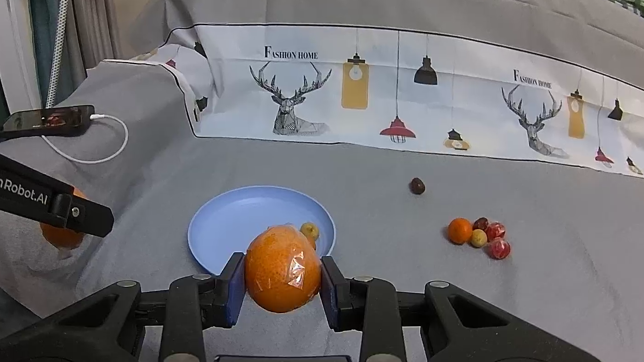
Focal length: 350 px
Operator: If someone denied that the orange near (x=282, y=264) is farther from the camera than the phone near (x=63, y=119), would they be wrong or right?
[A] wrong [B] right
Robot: [B]
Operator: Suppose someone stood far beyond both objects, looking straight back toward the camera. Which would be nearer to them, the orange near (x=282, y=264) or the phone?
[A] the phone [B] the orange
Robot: [A]
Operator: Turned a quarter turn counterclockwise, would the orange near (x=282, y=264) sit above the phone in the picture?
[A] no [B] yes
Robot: [B]
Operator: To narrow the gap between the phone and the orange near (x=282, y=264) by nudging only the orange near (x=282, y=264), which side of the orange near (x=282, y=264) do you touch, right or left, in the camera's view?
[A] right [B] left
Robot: [A]
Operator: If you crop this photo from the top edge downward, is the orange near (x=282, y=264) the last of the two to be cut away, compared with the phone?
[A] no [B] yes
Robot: [B]
